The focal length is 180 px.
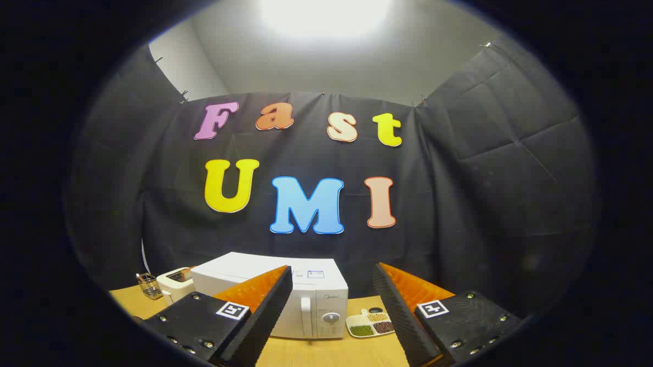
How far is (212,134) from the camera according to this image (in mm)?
888

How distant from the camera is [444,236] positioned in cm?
63.0

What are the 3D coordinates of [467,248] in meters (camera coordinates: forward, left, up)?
(0.501, -0.556, -0.284)

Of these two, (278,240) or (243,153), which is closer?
(278,240)

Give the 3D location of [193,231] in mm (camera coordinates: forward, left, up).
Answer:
(702, 687, -264)

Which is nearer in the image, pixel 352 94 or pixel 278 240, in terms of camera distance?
pixel 278 240

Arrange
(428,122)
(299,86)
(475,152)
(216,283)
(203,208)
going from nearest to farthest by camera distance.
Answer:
(216,283) → (475,152) → (203,208) → (428,122) → (299,86)

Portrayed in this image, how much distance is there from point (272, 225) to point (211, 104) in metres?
1.062

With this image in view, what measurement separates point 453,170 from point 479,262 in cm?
48.5

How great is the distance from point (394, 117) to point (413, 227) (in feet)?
2.620

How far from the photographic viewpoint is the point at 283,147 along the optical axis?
902 millimetres

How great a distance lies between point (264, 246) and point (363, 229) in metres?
0.471

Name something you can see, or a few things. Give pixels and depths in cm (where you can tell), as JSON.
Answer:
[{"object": "wooden table", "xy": [335, 358]}, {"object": "round knob", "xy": [330, 318], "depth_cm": 28.8}, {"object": "small wire basket", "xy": [148, 285]}, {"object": "vertical handle", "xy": [305, 315], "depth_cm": 28.2}, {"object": "white divided plate", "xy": [369, 323], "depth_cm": 38.2}, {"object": "white toaster", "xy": [175, 283]}]

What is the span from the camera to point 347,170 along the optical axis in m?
0.890

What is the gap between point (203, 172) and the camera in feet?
2.663

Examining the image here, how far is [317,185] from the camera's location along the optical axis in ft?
2.784

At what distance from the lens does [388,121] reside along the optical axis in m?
1.031

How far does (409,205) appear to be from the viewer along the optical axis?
83.9 centimetres
